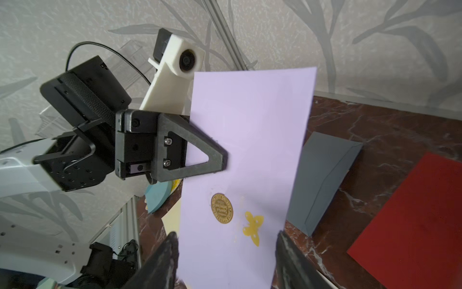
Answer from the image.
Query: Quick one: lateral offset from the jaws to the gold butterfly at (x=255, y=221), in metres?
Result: Right 0.022 m.
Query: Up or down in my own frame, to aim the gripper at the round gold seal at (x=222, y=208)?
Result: Down.
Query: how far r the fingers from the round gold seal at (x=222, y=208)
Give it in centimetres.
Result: 5.0 cm.
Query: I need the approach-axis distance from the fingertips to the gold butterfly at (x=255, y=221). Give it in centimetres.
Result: 2.4 cm.
